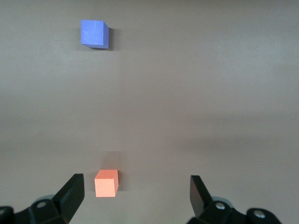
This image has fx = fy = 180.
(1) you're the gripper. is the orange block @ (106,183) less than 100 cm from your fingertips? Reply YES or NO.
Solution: YES
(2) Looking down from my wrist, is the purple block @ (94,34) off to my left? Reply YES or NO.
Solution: YES
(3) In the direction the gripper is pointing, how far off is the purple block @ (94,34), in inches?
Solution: 13.2 in
